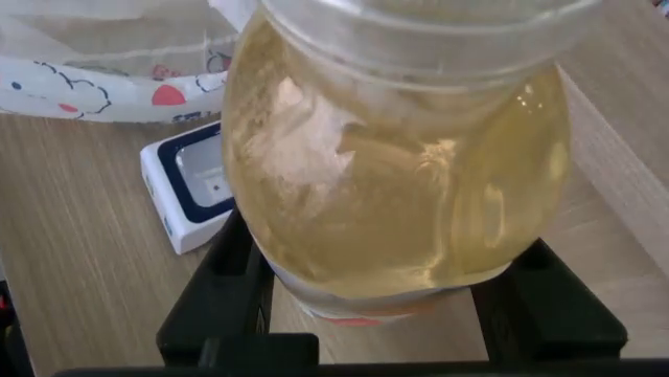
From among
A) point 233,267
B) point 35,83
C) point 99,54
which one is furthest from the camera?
point 99,54

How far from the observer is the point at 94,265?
283 millimetres

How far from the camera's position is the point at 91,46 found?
0.38 metres

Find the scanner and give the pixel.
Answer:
[193,194]

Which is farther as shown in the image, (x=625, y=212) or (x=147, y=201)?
(x=147, y=201)

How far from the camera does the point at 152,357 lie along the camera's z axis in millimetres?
270

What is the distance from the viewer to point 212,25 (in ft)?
1.37

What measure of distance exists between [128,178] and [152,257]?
8.1 cm

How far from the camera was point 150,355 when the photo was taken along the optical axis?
271 millimetres

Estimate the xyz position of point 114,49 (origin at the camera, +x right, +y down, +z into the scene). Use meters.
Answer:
(-0.252, -0.156, 0.390)

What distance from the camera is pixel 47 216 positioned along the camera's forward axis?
28.6cm

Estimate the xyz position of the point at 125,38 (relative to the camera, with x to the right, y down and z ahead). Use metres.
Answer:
(-0.243, -0.172, 0.397)

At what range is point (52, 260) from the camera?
0.27 metres

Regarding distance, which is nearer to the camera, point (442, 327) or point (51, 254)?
point (51, 254)

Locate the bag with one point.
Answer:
(105,72)

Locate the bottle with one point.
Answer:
(397, 167)

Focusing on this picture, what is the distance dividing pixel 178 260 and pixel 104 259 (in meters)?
0.06

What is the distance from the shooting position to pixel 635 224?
6.68 inches

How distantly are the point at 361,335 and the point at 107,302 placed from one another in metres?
0.23

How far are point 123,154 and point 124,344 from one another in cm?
17.3
